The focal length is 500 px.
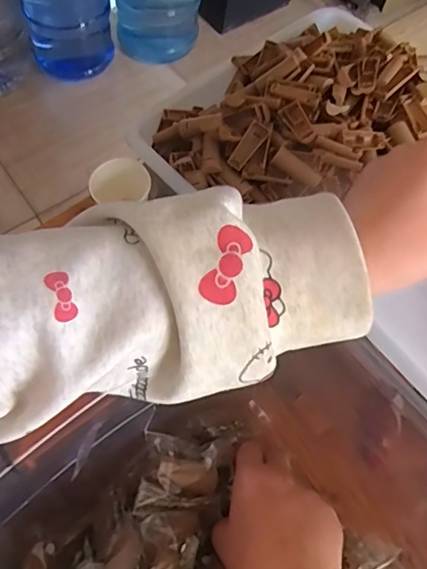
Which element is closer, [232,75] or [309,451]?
[309,451]

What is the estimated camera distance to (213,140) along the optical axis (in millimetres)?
495

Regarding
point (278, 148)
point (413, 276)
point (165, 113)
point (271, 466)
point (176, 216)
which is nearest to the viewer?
point (176, 216)

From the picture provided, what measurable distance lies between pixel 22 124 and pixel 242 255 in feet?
4.629

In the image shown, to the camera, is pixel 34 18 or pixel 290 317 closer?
pixel 290 317

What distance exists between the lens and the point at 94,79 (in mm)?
1404

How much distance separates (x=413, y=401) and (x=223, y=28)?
1517 millimetres

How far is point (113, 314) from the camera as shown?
9.39 inches

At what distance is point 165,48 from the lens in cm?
145.0

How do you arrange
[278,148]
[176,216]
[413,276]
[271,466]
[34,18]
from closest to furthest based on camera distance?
[176,216], [413,276], [271,466], [278,148], [34,18]

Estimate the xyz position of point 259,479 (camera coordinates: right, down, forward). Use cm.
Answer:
(3.1, 13.5, 37.5)

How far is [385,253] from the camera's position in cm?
26.4

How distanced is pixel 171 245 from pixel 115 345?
53 mm

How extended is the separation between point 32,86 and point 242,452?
1306mm

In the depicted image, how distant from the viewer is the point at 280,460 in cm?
40.7

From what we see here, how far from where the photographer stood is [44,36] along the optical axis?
1.327 meters

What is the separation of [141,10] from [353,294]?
57.86 inches

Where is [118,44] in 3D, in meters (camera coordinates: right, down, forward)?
(-0.305, -0.774, 1.501)

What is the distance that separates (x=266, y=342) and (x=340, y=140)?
12.38 inches

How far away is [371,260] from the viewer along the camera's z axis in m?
0.265

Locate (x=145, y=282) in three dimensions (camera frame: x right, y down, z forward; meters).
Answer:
(-0.033, -0.001, 0.240)

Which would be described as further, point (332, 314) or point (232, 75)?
point (232, 75)

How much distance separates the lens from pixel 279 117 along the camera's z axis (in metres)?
0.490
